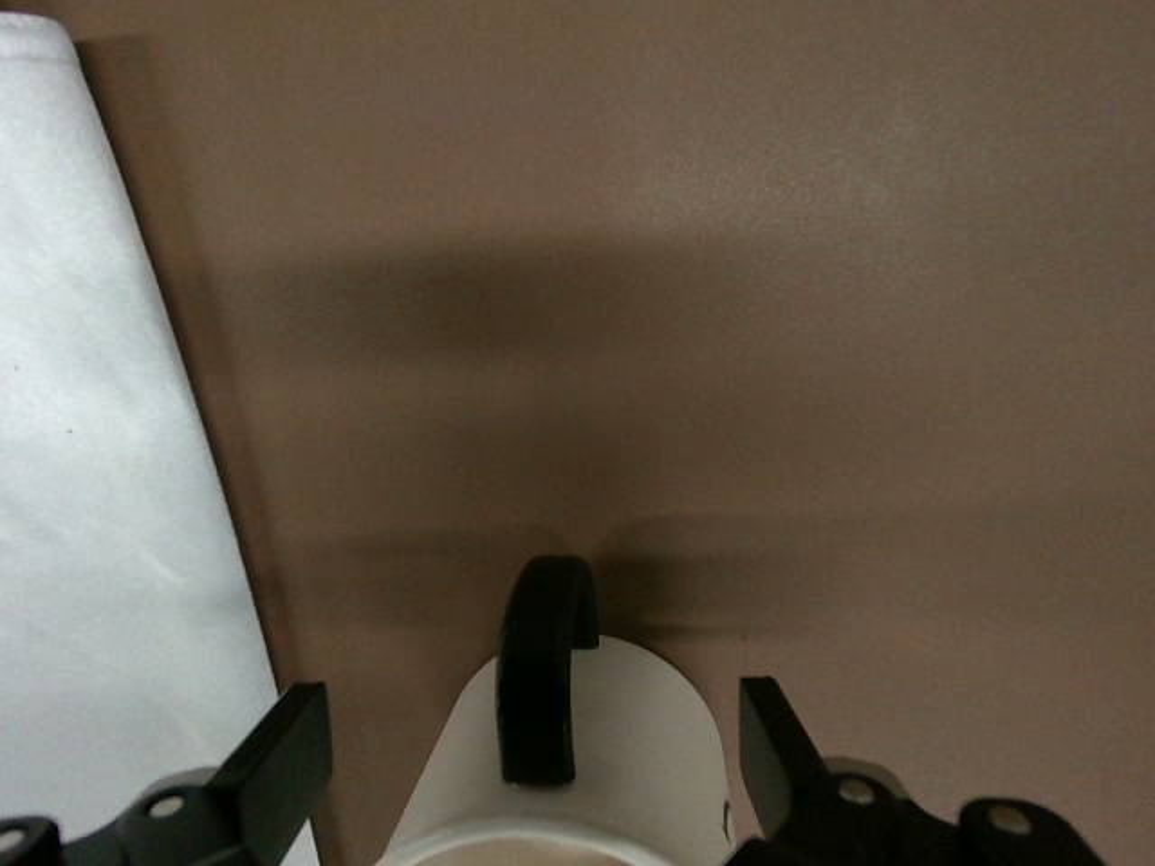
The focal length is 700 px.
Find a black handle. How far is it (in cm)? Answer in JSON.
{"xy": [547, 664], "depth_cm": 14.6}
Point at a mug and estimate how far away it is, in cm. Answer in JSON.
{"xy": [623, 751], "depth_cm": 16.7}
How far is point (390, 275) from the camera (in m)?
0.196
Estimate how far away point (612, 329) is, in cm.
19.3
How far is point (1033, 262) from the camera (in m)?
0.176
